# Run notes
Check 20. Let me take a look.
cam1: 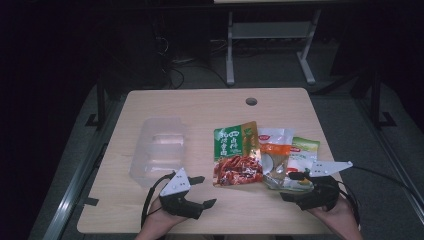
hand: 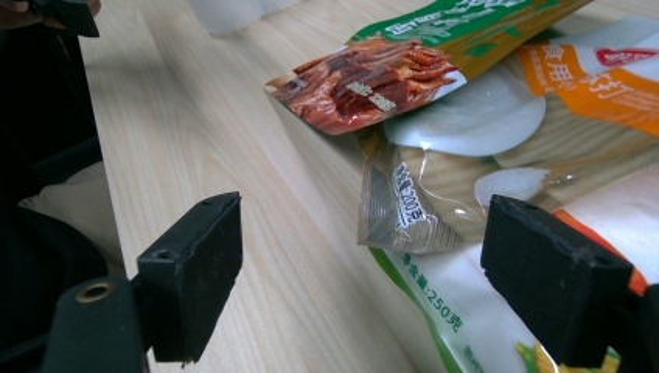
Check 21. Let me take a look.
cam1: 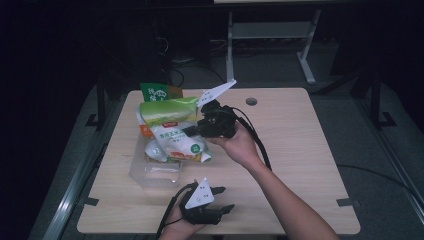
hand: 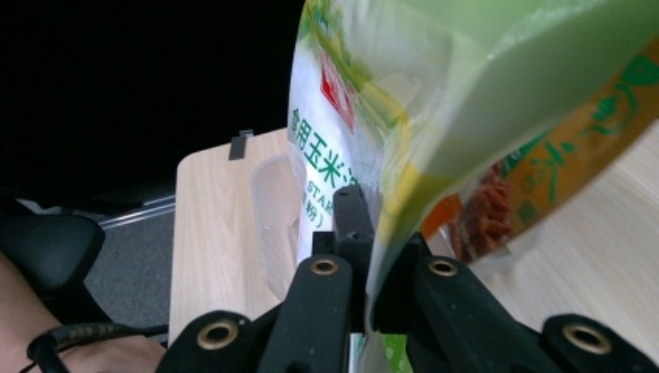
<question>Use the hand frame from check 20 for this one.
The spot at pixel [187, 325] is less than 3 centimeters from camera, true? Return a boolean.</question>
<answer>False</answer>
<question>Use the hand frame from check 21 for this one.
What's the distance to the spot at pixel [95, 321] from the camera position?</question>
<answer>45.5 centimeters</answer>
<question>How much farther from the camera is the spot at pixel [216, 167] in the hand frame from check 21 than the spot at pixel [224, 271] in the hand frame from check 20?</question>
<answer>37.3 centimeters</answer>
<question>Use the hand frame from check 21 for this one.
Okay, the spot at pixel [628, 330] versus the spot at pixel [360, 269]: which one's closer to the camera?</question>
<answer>The spot at pixel [360, 269]</answer>
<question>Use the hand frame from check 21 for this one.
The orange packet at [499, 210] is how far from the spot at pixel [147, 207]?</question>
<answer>130.0 centimeters</answer>
